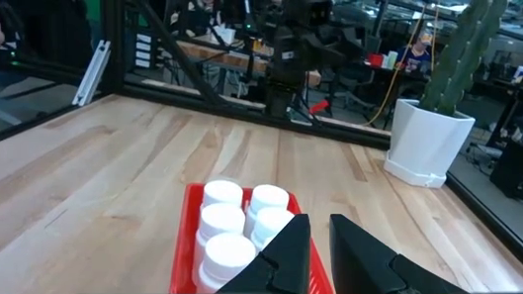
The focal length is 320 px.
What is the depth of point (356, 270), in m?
0.08
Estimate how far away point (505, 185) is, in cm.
306.0
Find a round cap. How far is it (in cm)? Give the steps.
Pixel: (221, 191)
Opposite edges: (204, 192), (242, 193)
Size in the image = √((242 - 204)² + (193 - 192)²) = 38 px
Real size ≈ 3.6 cm
Distance = focal length × real size / size in the image = 320 × 3.6 / 38 = 30.3 cm
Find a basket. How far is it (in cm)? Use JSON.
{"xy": [320, 278], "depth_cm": 24.2}
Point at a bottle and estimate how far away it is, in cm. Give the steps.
Pixel: (230, 250)
Opposite edges: (198, 283), (243, 237)
Size in the image = √((243 - 198)² + (283 - 237)²) = 64 px
Real size ≈ 4.5 cm
Distance = focal length × real size / size in the image = 320 × 4.5 / 64 = 22.5 cm
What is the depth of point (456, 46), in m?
0.54
